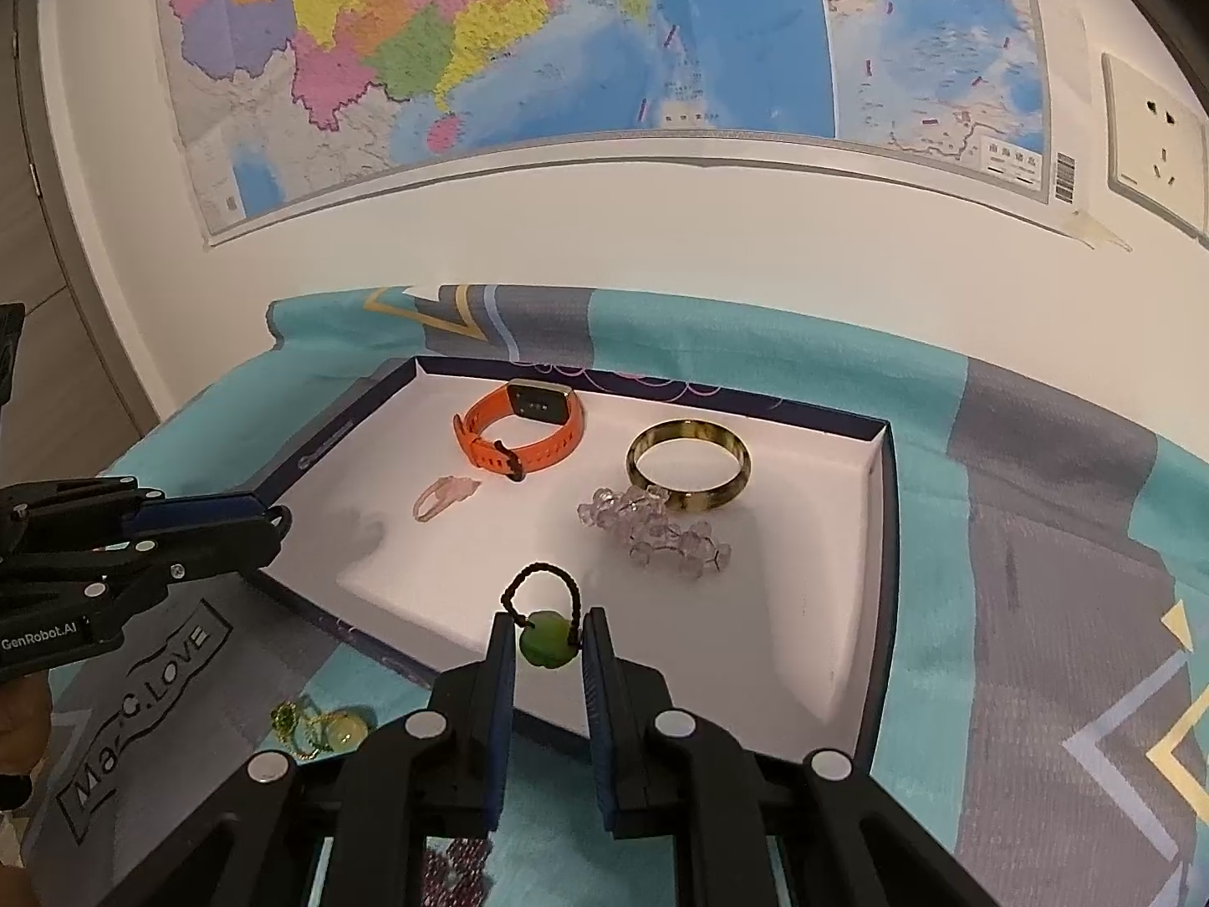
<question>How wide do my fingers need to spread to hold the orange watch at <539, 401>? Tell me briefly.</question>
<answer>The orange watch at <539, 401> is roughly 0.067 metres across.</answer>
<question>Estimate the camera's range to the orange watch at <539, 401>. Tell me briefly.</question>
<answer>Seen from the camera, the orange watch at <539, 401> lies at a depth of 0.288 metres.</answer>
